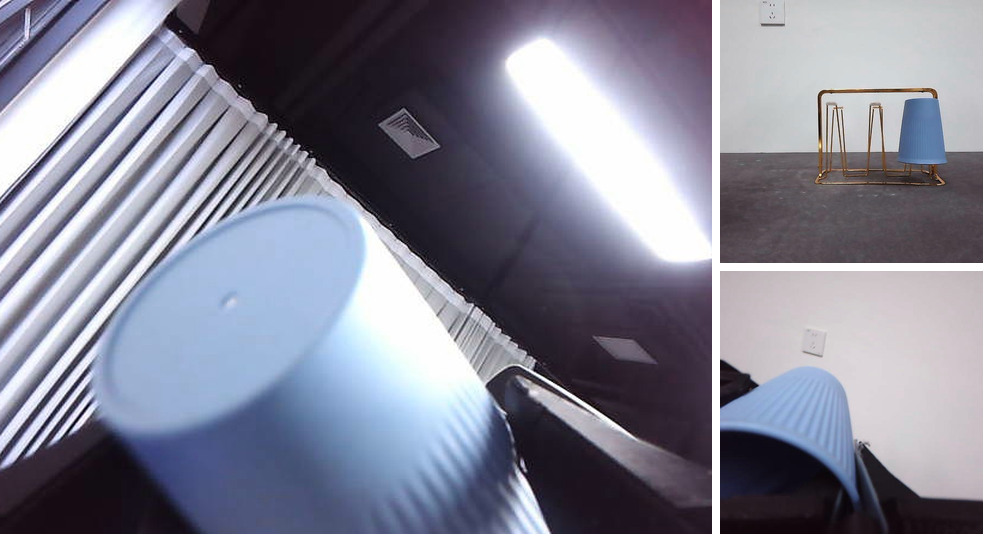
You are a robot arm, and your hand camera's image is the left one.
From the fingertips, the distance to the pale blue ribbed cup at pixel <262, 360> comes to 0.048 m.
